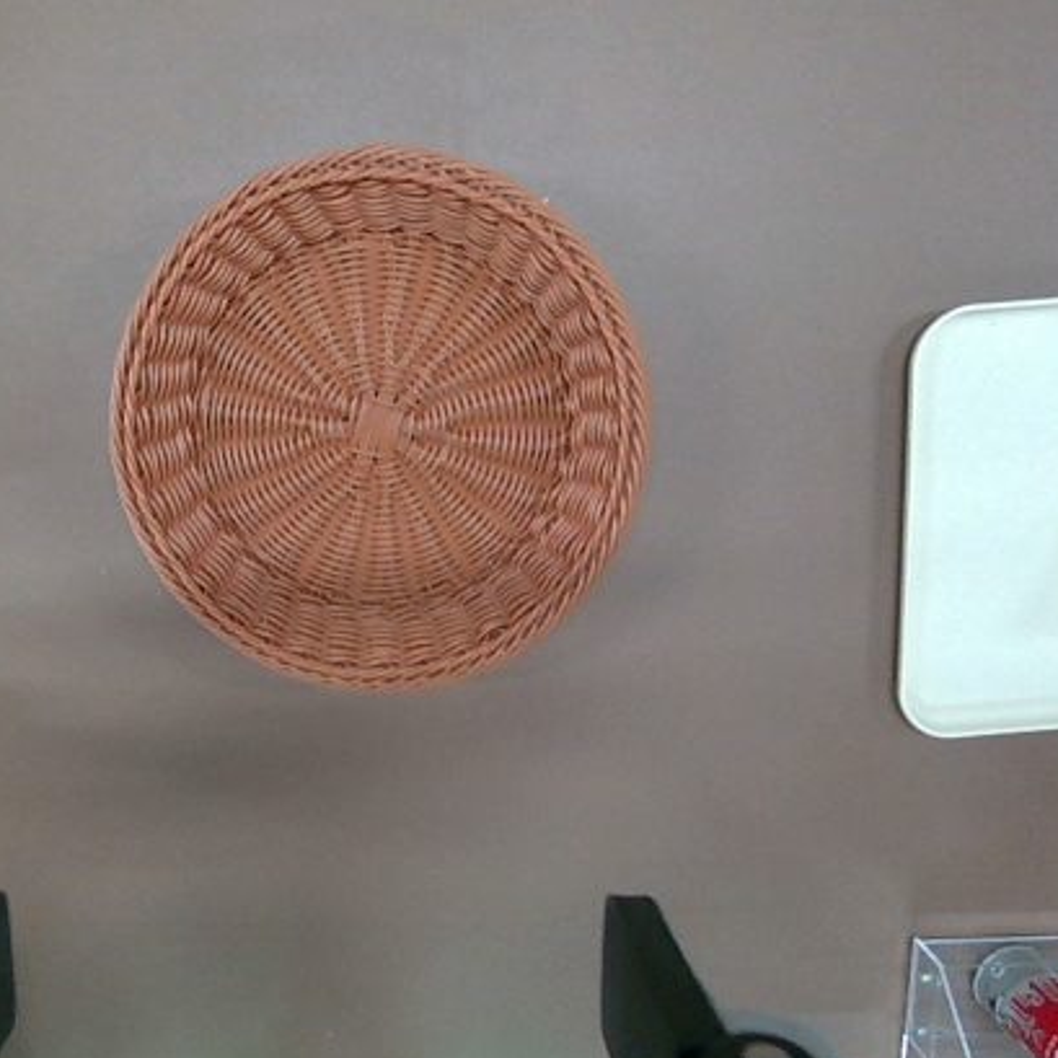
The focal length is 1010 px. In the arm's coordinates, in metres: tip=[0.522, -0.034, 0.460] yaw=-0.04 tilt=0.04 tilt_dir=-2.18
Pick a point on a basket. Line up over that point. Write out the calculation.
Basket: pixel (373, 412)
Going straight down, the gripper lands at: (382, 524)
Gap right in the image ≈ -0.004 m
Gap up in the image ≈ 0.066 m
Image right, in the arm's axes = (cos(yaw), sin(yaw)) = (cos(-0.04), sin(-0.04)) = (0.999, -0.040)
Image up, in the arm's axes = (-sin(yaw), cos(yaw)) = (0.040, 0.999)
Move = gap right × image right + gap up × image up = -0.004 × (0.999, -0.040) + 0.066 × (0.040, 0.999) = (-0.001, 0.066) m
Goal = tip + move = (0.522, -0.034) + (-0.001, 0.066) = (0.521, 0.032) m
Distance to move = √((-0.001)² + 0.066²) = 0.066 m
Already lined up (within 0.02 m)? 0.066 ≥ 0.02, so no
